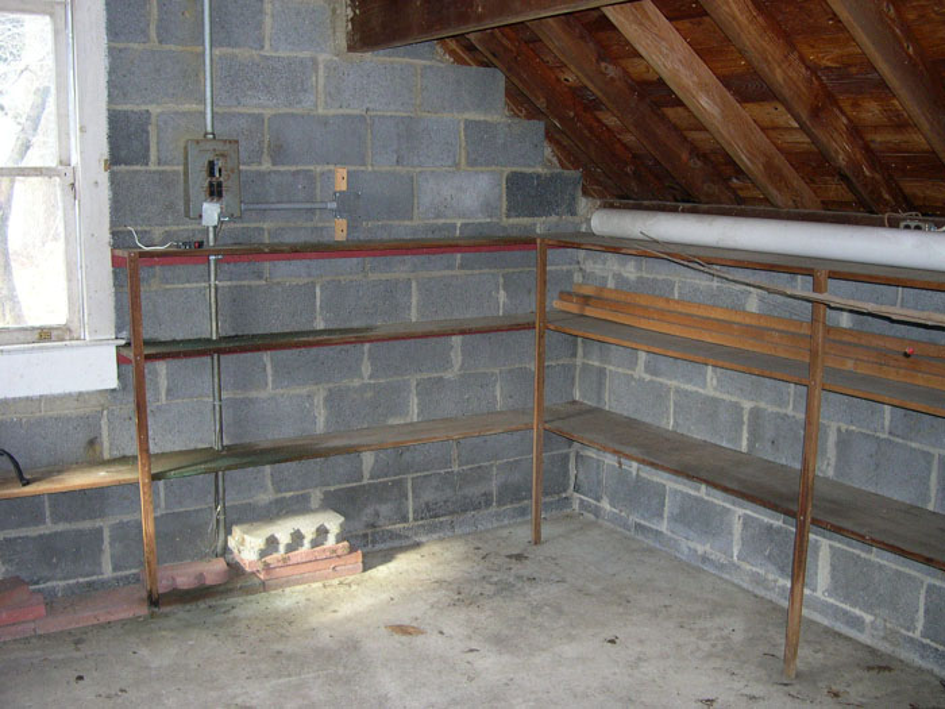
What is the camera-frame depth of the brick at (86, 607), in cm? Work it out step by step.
Opposite edges: (38, 623), (147, 602)
Physical size across the line of sight ≈ 36.7 cm
Size in pixels = sqrt((147 - 38)^2 + (623 - 602)^2) = 111 px
Focal length ≈ 1040 px
Depth = focal length * physical size / size in pixels = 1040 * 36.7 / 111 = 343.9 cm
